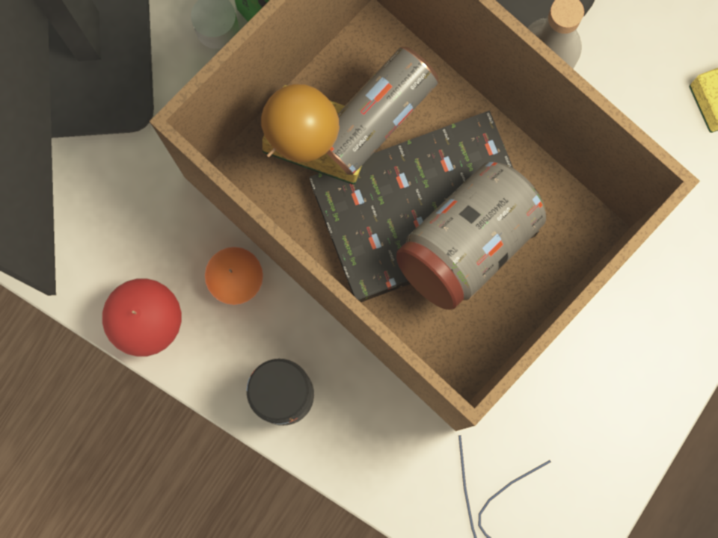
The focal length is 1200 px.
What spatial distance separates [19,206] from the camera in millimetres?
1042

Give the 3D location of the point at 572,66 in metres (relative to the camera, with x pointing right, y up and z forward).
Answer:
(0.210, 0.199, 1.179)

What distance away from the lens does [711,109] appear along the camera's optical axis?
1.281 meters

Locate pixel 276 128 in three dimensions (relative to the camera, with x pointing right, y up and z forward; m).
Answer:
(-0.078, 0.132, 1.131)

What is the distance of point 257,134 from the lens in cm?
131.1

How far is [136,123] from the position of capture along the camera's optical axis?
1.305 meters

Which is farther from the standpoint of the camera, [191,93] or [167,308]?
[167,308]

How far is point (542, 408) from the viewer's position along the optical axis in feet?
4.156

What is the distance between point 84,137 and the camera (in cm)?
131.3

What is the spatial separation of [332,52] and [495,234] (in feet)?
1.003

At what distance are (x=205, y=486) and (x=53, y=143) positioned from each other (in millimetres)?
735

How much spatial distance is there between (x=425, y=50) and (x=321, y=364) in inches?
14.33

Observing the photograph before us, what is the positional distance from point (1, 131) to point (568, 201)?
603 mm

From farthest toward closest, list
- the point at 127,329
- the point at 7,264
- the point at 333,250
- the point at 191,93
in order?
the point at 333,250
the point at 127,329
the point at 191,93
the point at 7,264

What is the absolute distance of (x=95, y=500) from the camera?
1863 millimetres

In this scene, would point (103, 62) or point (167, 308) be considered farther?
point (103, 62)

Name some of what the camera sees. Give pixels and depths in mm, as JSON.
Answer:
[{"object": "can", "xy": [381, 108], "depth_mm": 1184}]

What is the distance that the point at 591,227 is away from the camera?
1.294m
